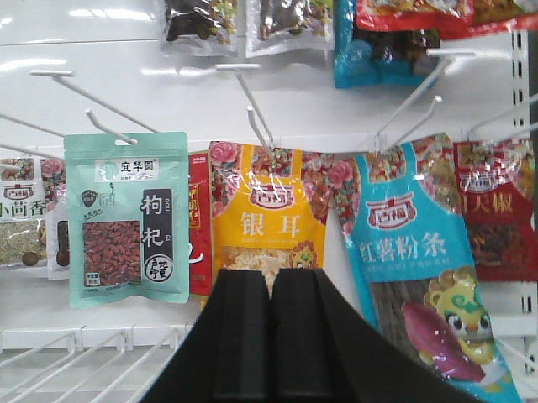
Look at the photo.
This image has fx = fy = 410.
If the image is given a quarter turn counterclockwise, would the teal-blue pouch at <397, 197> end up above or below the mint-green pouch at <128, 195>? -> Above
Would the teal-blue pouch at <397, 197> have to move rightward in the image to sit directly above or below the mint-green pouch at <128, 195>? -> No
